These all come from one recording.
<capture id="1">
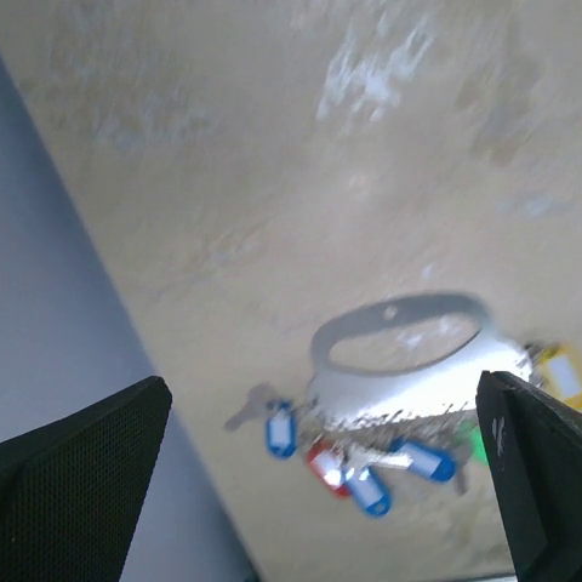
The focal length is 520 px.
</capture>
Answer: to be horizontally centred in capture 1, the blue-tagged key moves left.
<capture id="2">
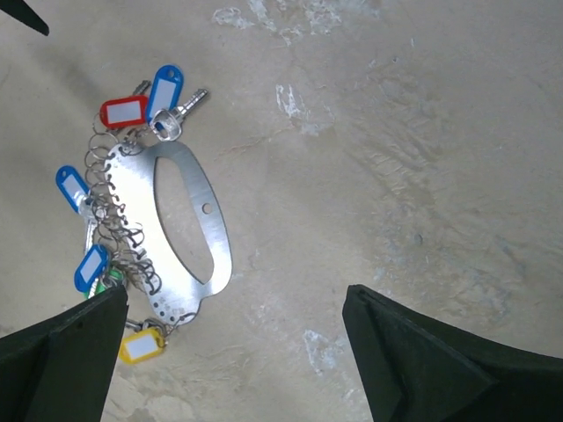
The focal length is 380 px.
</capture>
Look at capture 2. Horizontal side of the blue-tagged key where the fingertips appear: right
